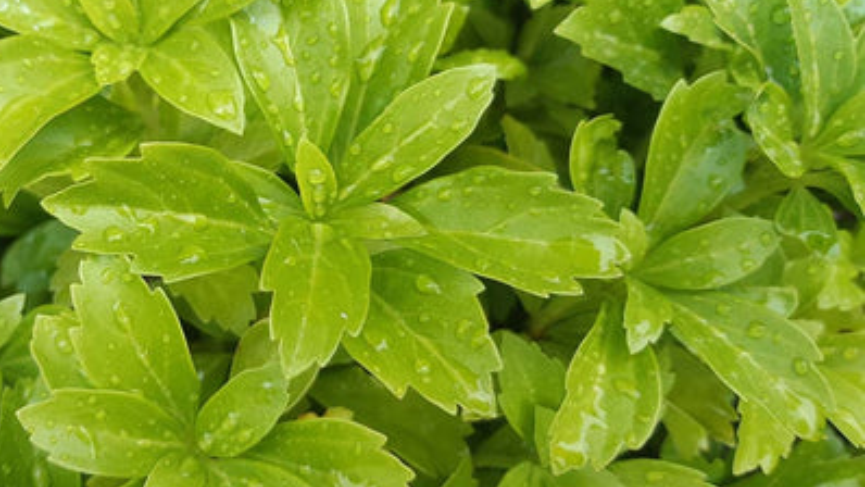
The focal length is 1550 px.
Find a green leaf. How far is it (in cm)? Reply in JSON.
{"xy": [514, 229], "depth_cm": 33.7}
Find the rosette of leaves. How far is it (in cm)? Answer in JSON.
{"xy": [353, 188], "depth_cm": 34.2}
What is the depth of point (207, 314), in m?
0.371
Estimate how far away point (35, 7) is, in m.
0.350
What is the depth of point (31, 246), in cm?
42.3
